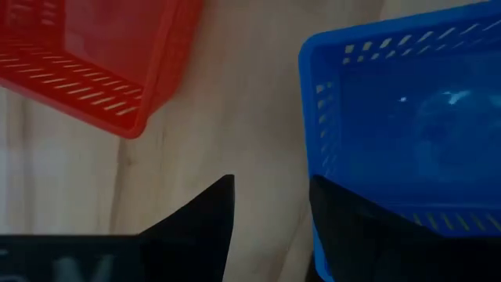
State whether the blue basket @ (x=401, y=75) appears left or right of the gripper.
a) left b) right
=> b
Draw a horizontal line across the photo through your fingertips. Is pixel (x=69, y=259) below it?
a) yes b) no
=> a
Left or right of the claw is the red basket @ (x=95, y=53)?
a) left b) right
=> a
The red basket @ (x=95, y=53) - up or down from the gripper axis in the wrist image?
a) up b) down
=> a
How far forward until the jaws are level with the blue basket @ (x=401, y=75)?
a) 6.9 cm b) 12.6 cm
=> a
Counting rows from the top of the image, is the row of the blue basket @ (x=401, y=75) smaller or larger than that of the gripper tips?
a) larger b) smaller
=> b
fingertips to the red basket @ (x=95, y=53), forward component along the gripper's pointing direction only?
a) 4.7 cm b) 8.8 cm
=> b
